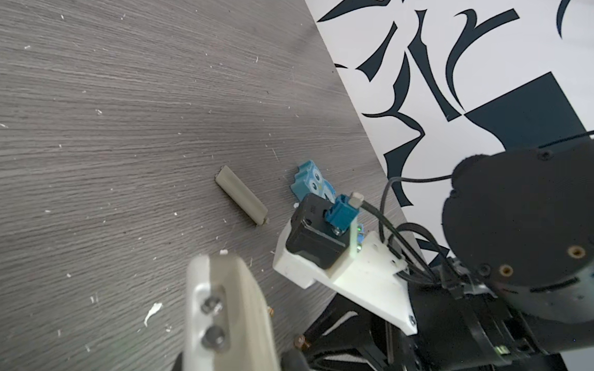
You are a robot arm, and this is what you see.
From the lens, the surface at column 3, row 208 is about 0.15 meters away.
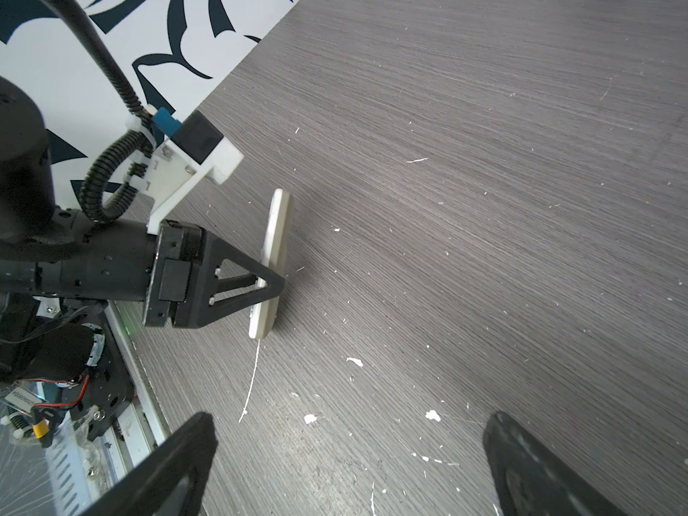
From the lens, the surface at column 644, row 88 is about 0.27 meters away.
